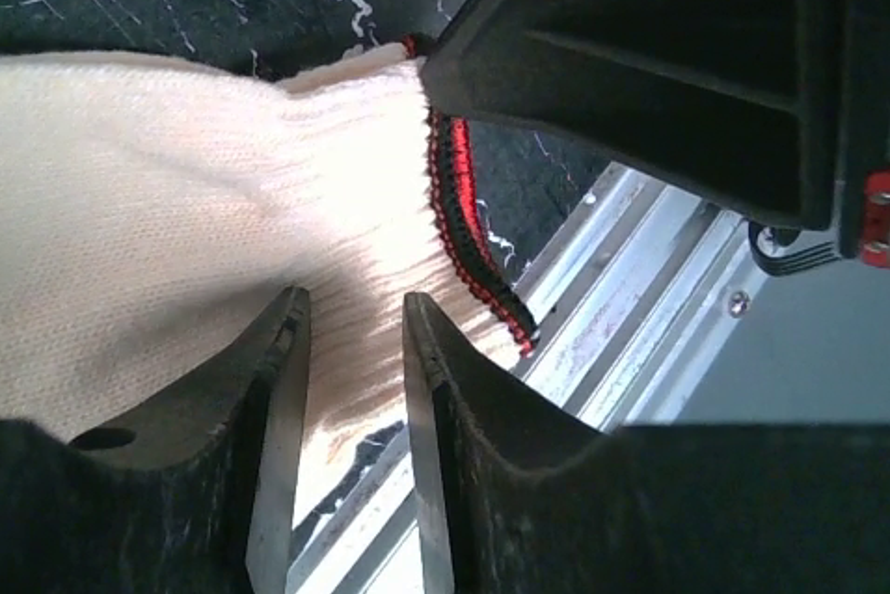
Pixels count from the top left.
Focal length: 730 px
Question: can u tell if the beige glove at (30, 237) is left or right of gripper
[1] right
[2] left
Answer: [2] left

